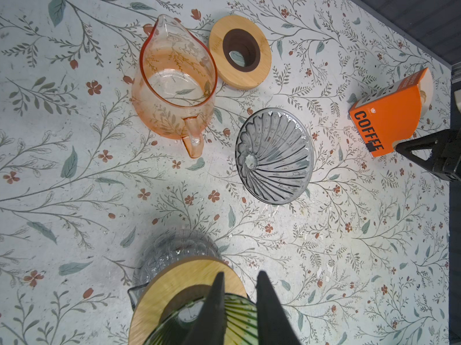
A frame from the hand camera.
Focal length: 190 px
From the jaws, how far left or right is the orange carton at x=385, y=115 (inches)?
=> right by 10.5
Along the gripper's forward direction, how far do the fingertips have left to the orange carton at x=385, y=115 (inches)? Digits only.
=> 11.6
